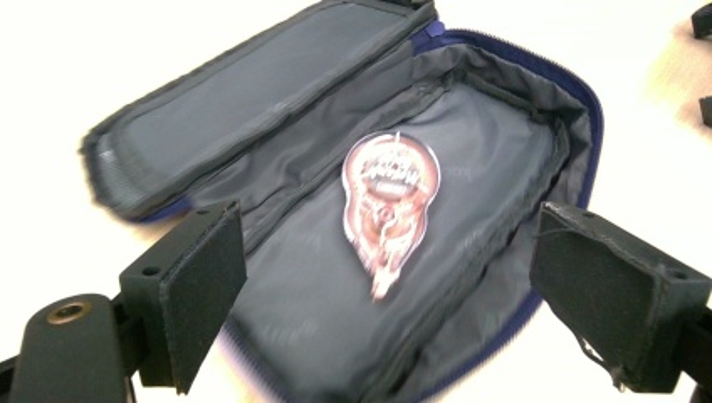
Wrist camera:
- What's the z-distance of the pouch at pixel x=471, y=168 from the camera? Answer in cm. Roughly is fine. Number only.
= 21
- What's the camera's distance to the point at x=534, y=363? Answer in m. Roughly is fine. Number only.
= 0.17
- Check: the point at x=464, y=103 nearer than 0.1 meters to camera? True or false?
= false
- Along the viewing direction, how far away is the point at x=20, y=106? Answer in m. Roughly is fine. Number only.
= 0.24
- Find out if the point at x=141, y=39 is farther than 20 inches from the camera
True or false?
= false
